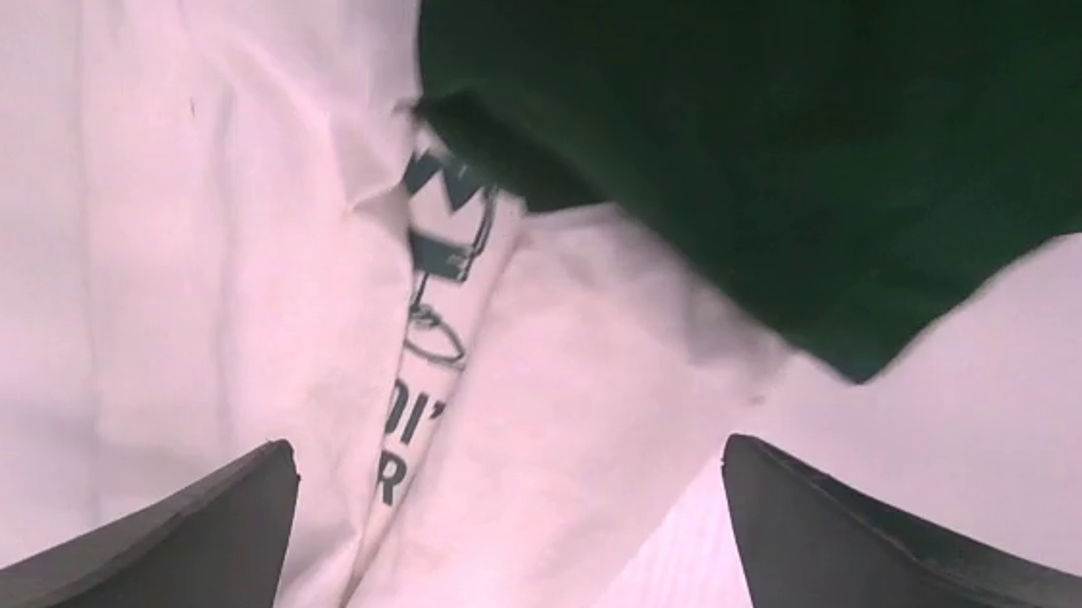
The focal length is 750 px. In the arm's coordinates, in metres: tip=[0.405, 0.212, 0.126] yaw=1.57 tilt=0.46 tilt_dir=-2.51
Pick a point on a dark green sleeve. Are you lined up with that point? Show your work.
Dark green sleeve: pixel (855, 99)
Where the gripper would land: (612, 256)
Offset right in the image ≈ 0.063 m
Offset up in the image ≈ 0.054 m
Image right, in the arm's axes = (cos(yaw), sin(yaw)) = (cos(1.57), sin(1.57)) = (0.001, 1.000)
Image up, in the arm's axes = (-sin(yaw), cos(yaw)) = (-1.000, 0.001)
Move = offset right * image right + offset up * image up = 0.063 * (0.001, 1.000) + 0.054 * (-1.000, 0.001) = (-0.054, 0.063) m
Target = tip + move = (0.405, 0.212) + (-0.054, 0.063) = (0.351, 0.275) m
Length of the move = sqrt((-0.054)^2 + 0.063^2) = 0.083 m
Lined up (within 0.02 m)? 0.083 >= 0.02, so no
